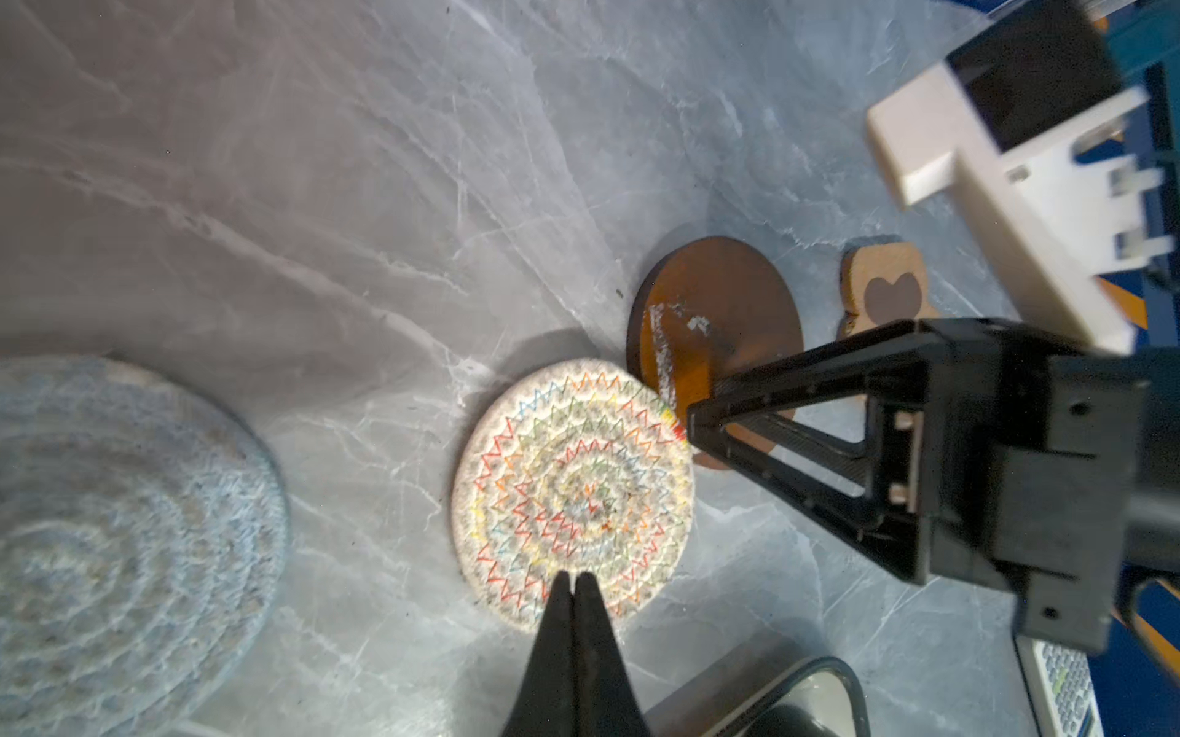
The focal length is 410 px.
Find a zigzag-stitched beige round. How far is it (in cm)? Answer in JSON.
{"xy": [571, 495], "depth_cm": 17.1}
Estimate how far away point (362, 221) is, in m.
0.148
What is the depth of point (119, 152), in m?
0.121
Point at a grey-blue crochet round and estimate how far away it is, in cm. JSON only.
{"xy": [145, 526], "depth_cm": 11.6}
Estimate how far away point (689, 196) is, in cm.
21.4
